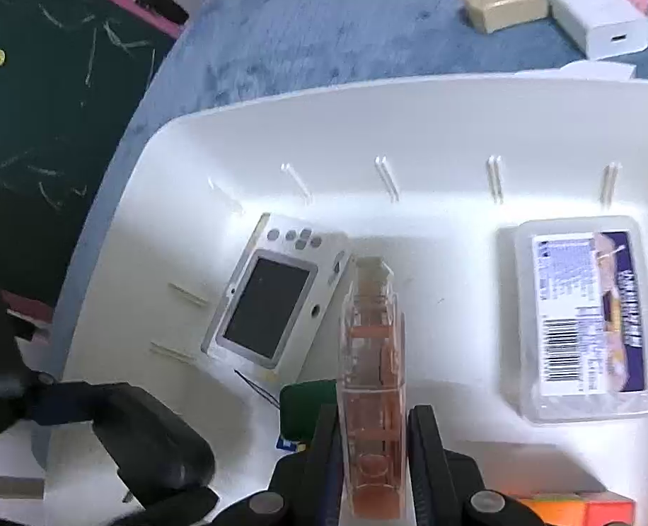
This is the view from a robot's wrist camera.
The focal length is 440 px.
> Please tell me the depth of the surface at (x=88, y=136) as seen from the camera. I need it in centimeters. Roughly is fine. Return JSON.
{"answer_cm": 55}
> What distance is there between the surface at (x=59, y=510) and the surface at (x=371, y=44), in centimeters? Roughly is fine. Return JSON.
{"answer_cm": 39}
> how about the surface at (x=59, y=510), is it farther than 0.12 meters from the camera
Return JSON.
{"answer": true}
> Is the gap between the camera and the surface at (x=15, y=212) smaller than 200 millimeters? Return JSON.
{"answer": false}
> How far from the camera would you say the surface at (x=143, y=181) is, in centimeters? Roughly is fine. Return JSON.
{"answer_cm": 24}
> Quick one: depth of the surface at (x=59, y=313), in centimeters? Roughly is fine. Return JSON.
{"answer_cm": 37}
